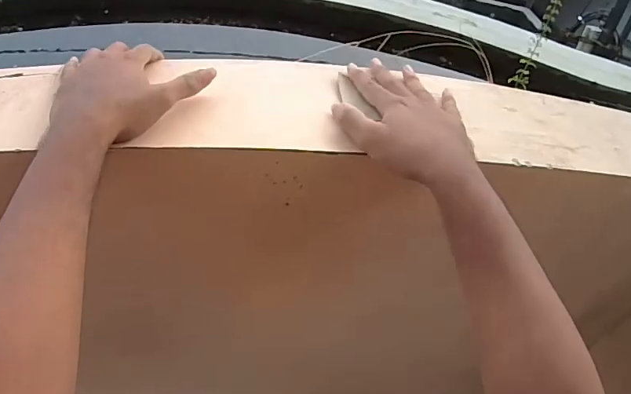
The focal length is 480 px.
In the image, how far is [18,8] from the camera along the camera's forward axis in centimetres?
102.1

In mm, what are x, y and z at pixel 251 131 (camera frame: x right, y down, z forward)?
(-57, -59, 427)

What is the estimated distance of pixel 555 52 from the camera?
1.221 m

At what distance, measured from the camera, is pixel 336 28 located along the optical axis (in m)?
1.148

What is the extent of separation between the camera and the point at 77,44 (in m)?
1.086

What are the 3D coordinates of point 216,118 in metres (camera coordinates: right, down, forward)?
(-0.090, -0.073, 0.435)

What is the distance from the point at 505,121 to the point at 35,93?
509 millimetres

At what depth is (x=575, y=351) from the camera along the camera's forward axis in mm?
303

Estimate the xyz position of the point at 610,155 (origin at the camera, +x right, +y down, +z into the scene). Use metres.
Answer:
(0.371, -0.058, 0.520)

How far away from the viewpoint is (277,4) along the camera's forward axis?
1122 millimetres

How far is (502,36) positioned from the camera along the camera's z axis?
1.228 meters

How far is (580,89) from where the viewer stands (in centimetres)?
119.2

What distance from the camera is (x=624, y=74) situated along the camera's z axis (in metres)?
1.321

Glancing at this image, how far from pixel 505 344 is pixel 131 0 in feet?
3.752
